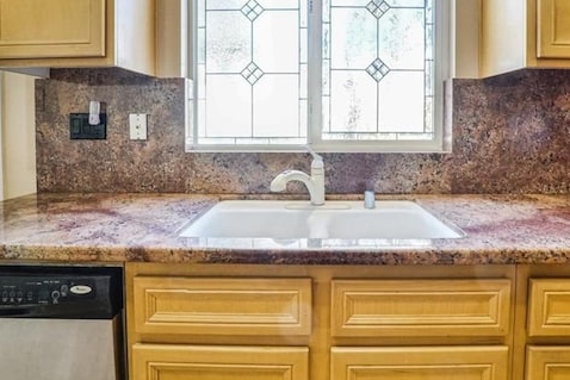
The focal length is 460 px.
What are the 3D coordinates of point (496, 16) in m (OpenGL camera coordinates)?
(0.76, 0.63, -1.58)

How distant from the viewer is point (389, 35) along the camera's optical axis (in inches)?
72.4

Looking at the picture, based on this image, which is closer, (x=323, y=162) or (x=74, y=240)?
(x=74, y=240)

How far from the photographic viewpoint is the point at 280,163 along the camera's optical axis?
72.6 inches

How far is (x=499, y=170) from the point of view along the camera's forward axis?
179 cm

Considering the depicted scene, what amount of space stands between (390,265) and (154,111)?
120 cm

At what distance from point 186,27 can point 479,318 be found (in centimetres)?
151

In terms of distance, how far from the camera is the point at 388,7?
1825 millimetres

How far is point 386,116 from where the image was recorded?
6.15 feet

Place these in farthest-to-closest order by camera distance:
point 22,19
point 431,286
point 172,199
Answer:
point 172,199
point 22,19
point 431,286

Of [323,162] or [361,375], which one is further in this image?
[323,162]

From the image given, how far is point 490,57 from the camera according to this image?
1.64m

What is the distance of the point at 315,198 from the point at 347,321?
0.66m

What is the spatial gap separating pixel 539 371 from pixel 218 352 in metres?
0.79

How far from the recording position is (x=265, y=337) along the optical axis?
114 centimetres

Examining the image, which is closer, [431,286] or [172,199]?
[431,286]

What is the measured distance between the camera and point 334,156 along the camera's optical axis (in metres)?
1.83

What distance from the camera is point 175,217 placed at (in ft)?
4.79

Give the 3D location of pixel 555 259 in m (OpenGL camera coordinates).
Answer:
(0.64, -0.16, -1.06)

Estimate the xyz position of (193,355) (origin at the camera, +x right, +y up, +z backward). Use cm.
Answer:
(-22, -40, -115)

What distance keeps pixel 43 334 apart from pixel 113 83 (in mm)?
1050

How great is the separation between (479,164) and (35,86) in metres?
1.81

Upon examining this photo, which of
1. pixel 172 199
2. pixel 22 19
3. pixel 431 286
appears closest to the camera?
pixel 431 286
